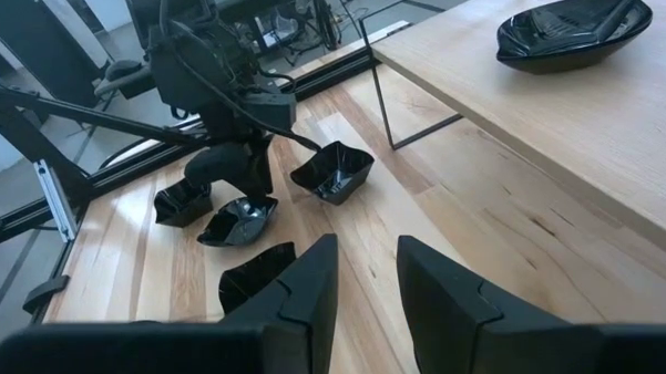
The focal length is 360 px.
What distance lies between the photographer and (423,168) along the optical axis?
0.452m

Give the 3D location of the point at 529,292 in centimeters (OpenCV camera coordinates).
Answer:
(16.4, 8.8, 29.7)

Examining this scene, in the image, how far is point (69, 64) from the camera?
315.8 cm

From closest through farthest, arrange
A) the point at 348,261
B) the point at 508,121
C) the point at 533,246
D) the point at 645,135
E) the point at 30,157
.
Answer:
the point at 645,135
the point at 508,121
the point at 533,246
the point at 348,261
the point at 30,157

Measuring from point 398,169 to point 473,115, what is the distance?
0.691ft

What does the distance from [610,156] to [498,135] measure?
0.216 ft

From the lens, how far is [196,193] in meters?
0.531

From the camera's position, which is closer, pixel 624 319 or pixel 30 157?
pixel 624 319

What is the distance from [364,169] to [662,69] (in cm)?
28.0

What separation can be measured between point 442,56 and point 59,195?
630 mm

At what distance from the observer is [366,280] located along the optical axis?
1.168 feet

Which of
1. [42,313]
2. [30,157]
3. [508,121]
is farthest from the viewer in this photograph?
[30,157]

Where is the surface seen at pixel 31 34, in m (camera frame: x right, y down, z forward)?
(-2.464, -1.246, 2.907)

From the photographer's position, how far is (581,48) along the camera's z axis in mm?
225

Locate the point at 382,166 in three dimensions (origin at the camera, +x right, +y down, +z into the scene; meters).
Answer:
(0.067, -0.027, 0.481)

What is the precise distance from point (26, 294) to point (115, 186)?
0.757 ft

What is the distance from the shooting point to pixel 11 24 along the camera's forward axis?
2.794 m

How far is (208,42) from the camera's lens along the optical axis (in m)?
0.340

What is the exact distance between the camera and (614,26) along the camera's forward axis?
0.231m

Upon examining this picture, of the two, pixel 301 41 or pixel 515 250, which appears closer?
pixel 515 250

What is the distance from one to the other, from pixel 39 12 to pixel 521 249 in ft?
13.153

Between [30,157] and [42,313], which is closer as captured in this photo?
[42,313]

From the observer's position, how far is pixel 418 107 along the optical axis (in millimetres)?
562
